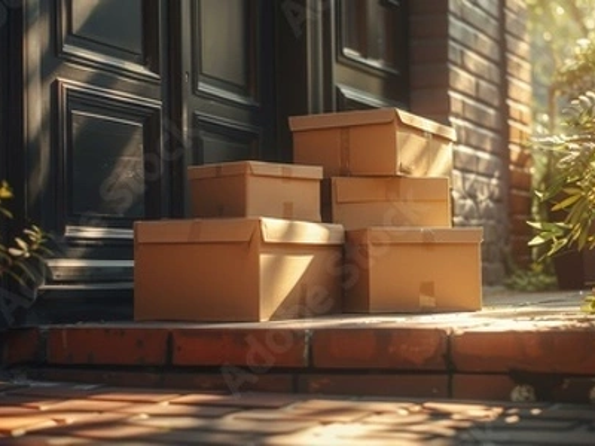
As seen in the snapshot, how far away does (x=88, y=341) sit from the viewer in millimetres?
2703

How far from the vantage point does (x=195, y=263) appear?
9.49ft

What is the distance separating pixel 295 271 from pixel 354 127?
0.64 m

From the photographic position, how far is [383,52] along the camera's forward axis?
4758 mm

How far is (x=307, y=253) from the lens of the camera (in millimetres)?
3029

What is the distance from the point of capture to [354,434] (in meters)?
1.86

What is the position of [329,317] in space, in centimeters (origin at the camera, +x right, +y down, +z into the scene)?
(9, 25, 298)

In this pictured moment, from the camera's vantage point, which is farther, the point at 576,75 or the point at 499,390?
the point at 576,75

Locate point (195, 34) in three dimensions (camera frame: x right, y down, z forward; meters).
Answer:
(-0.33, -0.61, 3.65)

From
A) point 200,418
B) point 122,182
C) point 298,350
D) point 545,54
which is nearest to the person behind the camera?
point 200,418

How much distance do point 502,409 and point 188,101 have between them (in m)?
1.77

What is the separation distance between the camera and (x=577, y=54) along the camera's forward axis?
6.79 metres

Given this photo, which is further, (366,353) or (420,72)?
(420,72)

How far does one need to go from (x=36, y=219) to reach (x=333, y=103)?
1.54 metres

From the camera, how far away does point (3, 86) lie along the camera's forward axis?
2861 millimetres

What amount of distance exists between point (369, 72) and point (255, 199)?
160cm

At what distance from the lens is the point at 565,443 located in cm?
175

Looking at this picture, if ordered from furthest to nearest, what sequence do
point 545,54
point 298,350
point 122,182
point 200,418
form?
point 545,54
point 122,182
point 298,350
point 200,418

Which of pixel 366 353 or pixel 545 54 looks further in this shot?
pixel 545 54

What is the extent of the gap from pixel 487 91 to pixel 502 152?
1.22 feet

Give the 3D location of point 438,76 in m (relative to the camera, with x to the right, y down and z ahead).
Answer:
(0.61, -0.63, 4.81)

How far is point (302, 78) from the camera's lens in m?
4.01

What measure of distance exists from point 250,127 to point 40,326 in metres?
1.34
